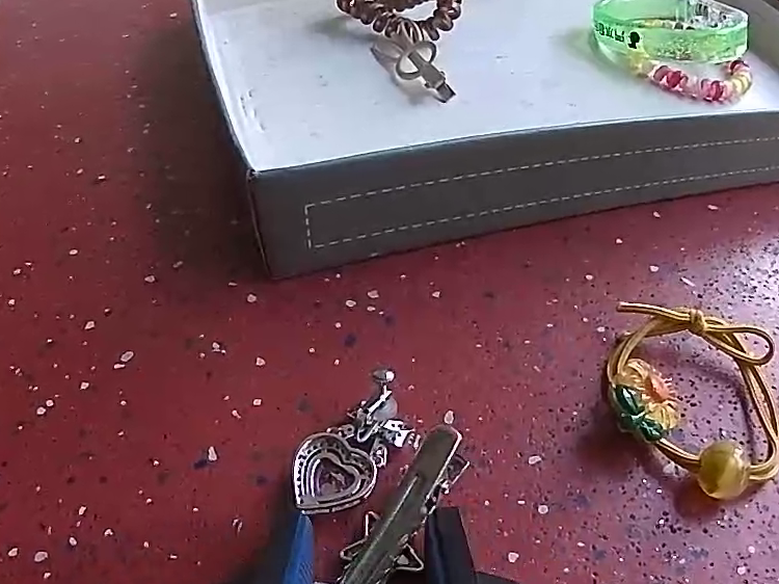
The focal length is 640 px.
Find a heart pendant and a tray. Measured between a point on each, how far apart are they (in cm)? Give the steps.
Heart pendant: pixel (337, 476), depth ≈ 13.7 cm
Tray: pixel (359, 166), depth ≈ 15.2 cm
Offset in the image plane ≈ 7.3 cm
Depth offset = 15.2 - 13.7 = 1.5 cm
Straight-line distance = √(offset in the image plane² + depth offset²) = √(7.3² + 1.5²) = 7.5 cm
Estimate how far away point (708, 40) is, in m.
0.22
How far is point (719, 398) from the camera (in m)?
0.15
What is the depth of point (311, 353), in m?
0.16
